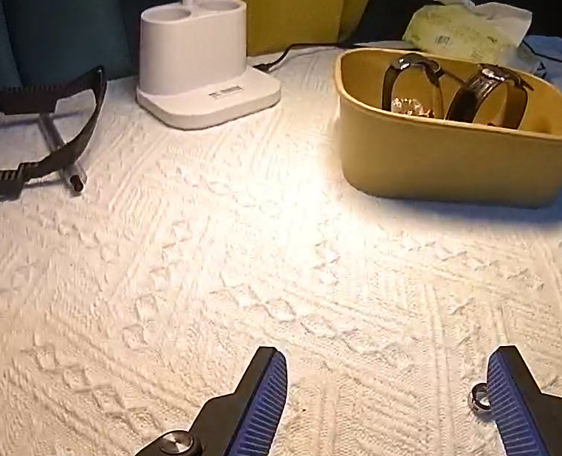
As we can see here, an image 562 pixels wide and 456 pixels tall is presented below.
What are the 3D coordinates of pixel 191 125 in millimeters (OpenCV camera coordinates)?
(-65, -72, 313)

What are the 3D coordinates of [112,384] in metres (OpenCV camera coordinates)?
(-0.068, 0.058, 0.161)

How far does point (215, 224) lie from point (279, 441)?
0.121 meters

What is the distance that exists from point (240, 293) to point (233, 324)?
0.017 m

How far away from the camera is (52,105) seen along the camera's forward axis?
317 millimetres

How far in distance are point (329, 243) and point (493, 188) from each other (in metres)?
0.105

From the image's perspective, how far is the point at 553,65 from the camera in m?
0.494

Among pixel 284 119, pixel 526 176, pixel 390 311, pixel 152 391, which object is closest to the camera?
pixel 152 391

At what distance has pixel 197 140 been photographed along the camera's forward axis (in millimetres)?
303

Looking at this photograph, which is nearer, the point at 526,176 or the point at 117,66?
the point at 526,176

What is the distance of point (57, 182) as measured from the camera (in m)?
0.262

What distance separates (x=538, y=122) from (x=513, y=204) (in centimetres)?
9.2

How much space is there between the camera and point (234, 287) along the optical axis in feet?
0.663

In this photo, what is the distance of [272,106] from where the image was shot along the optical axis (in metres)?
0.347

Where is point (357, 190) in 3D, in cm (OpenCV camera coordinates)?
(4.4, -2.2, 26.2)

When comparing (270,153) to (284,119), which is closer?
(270,153)

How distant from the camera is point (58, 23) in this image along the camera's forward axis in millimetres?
336

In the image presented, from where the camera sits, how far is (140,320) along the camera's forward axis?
18.6 cm

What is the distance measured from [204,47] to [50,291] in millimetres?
217

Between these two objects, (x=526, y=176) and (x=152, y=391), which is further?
(x=526, y=176)

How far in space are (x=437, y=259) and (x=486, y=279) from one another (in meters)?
0.027

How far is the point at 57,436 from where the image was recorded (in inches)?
5.56

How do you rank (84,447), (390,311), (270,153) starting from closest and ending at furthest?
1. (84,447)
2. (390,311)
3. (270,153)
